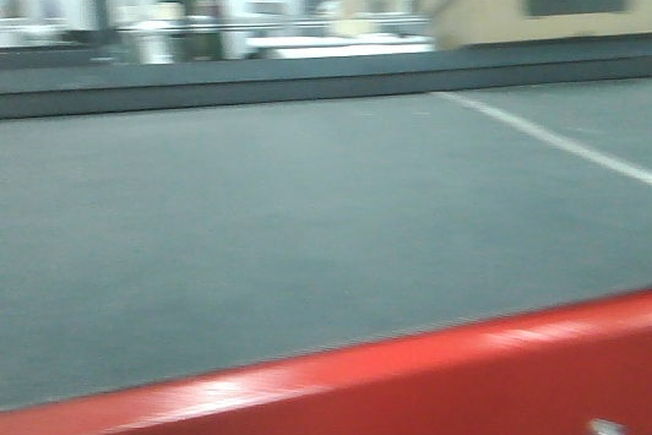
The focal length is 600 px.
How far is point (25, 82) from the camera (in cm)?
105.2
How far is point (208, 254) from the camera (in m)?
0.485
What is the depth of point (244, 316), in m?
0.387
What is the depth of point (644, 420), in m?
0.359
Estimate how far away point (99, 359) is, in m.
0.348
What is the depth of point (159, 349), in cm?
35.7
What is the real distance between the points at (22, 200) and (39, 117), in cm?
48.9
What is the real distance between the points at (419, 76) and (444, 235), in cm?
74.8
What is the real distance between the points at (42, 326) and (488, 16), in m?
1.108
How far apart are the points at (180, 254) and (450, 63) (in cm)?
83.1
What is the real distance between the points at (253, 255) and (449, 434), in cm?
23.4
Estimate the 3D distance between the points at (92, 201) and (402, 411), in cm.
47.6
